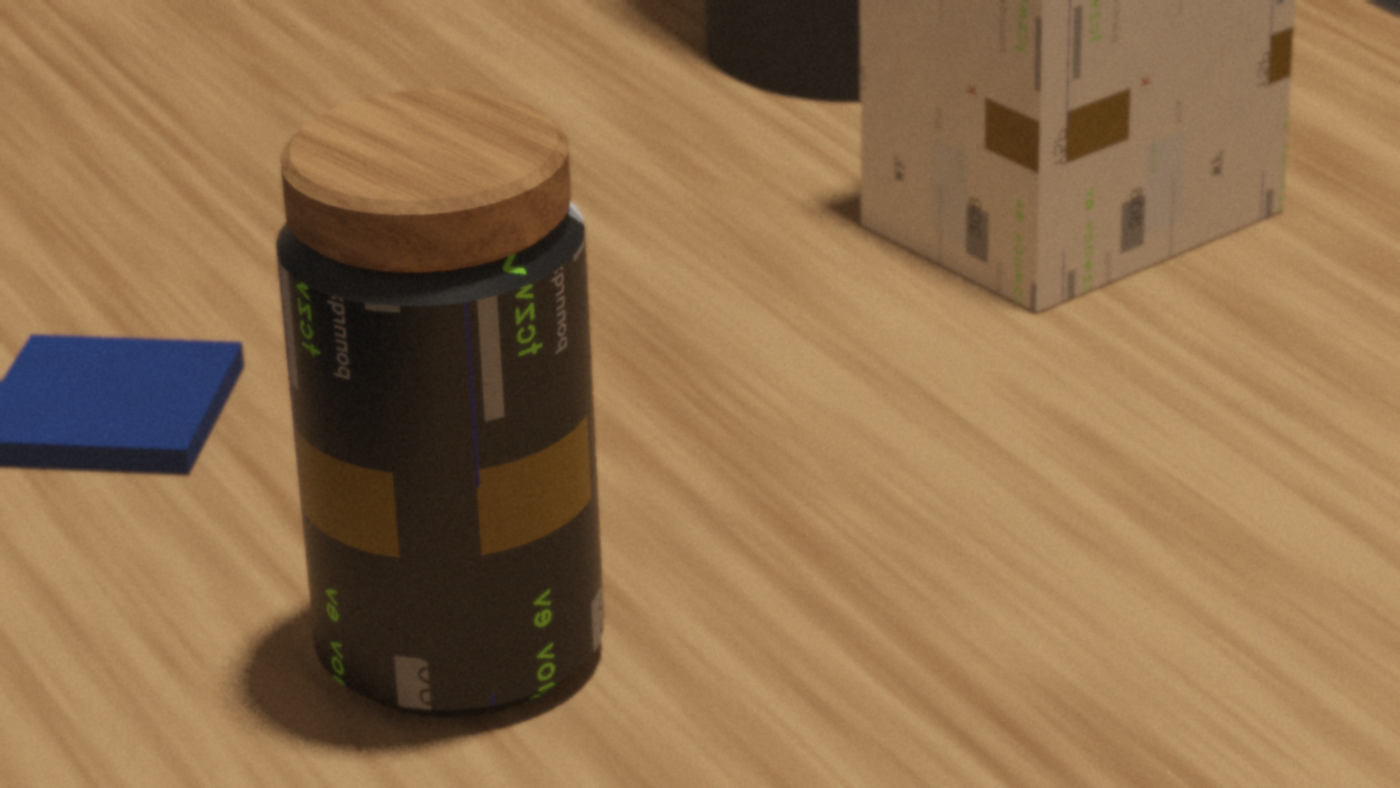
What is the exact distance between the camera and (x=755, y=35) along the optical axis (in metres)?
0.977

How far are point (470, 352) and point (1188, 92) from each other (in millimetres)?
267

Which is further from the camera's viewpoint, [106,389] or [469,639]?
[106,389]

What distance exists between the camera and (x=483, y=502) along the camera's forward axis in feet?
2.235

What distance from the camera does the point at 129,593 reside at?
0.757 metres

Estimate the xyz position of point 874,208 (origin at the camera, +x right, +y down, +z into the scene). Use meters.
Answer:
(0.045, -0.048, 0.898)

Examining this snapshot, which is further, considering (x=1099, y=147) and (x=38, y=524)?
(x=1099, y=147)

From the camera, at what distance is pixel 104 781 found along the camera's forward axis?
69.5 cm

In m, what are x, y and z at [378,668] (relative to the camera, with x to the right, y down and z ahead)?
(-0.065, 0.055, 0.702)

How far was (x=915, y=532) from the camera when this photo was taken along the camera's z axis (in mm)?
770

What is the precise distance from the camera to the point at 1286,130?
0.894 meters

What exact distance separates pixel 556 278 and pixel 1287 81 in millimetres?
285

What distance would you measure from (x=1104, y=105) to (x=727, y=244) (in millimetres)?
110

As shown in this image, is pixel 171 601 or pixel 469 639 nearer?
pixel 469 639

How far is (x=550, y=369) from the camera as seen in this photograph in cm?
67.8

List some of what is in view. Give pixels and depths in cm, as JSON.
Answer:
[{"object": "jar", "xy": [442, 399], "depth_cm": 66.9}]

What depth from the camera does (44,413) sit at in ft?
2.672

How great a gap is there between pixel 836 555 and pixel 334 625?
4.67 inches
